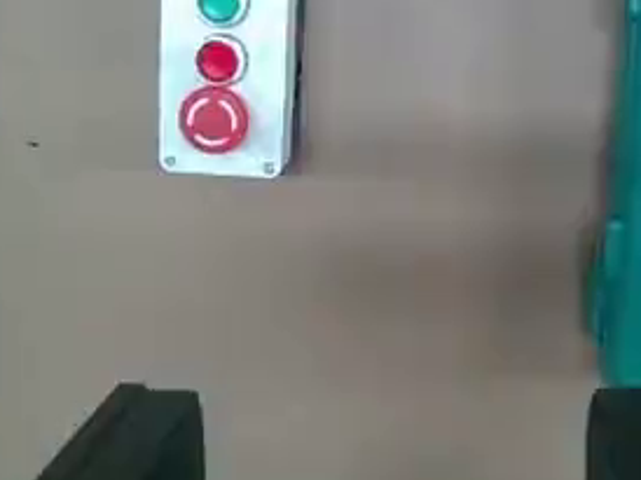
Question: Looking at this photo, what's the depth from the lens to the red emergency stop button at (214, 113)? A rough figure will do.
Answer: 50 centimetres.

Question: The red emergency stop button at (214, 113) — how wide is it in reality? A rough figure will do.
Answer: 4 centimetres.

